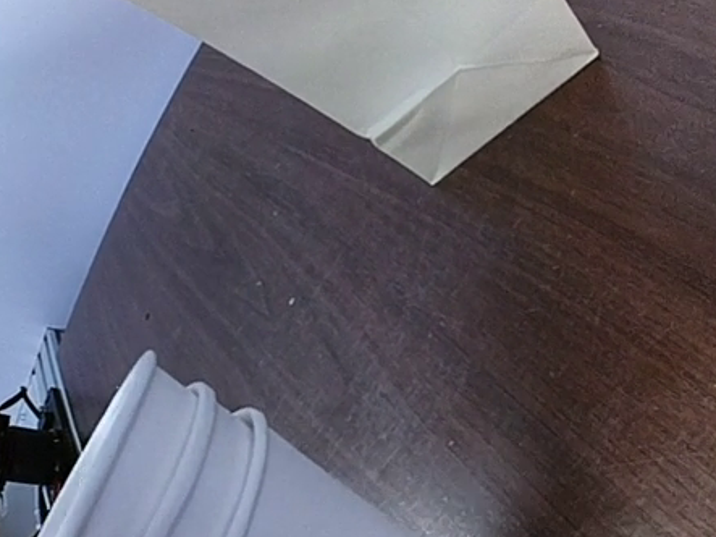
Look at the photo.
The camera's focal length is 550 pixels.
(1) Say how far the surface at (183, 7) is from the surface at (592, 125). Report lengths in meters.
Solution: 0.180 meters
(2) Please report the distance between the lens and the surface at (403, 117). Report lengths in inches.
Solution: 9.4 inches
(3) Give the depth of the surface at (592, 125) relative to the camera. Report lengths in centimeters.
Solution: 23.2 centimeters
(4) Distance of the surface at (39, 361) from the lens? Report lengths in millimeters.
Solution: 673 millimeters
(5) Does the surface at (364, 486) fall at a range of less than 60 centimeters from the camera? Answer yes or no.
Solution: Yes
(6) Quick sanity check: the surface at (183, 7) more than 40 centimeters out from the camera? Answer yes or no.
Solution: No
